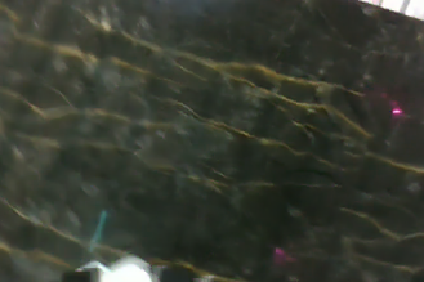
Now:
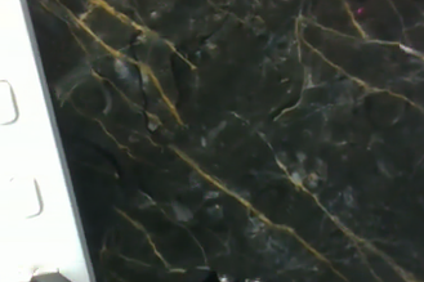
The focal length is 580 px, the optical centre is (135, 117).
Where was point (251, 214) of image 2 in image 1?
out of view
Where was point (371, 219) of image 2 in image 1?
out of view
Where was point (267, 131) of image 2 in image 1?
out of view
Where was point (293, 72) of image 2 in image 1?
[358, 277]
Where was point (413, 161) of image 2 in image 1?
out of view
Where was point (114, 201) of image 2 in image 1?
out of view
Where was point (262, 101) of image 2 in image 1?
out of view
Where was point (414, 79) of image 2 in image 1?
out of view
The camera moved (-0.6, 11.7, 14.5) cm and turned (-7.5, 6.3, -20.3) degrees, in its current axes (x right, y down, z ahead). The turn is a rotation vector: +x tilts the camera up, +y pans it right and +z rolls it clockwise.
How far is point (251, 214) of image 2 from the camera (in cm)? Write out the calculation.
Match in image 1: out of view, so can't triangulate
Estimated depth: about 28.9 cm
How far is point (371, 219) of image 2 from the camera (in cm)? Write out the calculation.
Match in image 1: out of view, so can't triangulate
Estimated depth: about 29.2 cm
